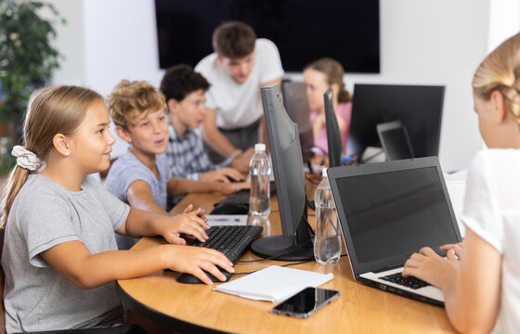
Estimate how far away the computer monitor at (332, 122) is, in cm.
172.5
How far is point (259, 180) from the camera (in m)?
1.895
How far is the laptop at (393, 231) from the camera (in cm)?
118.9
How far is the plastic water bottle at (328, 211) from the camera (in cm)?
129.3
